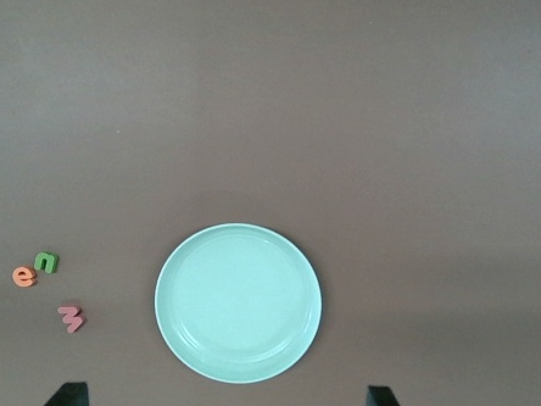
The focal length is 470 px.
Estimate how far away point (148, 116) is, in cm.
55.6
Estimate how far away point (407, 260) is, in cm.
56.5
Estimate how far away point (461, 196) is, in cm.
55.1
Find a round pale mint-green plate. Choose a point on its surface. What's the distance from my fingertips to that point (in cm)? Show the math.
Where the fingertips would meet: at (231, 396), depth ≈ 16.4 cm
Round pale mint-green plate: at (239, 295), depth ≈ 57.9 cm
Forward = object depth - fingertip depth = 57.9 - 16.4 = 41.5 cm
Right of the fingertips ≈ -1.8 cm
Down from the fingertips ≈ 2.7 cm
Distance = sqrt(forward^2 + right^2 + down^2) = sqrt(41.5^2 + (-1.8)^2 + 2.7^2) = 41.6 cm
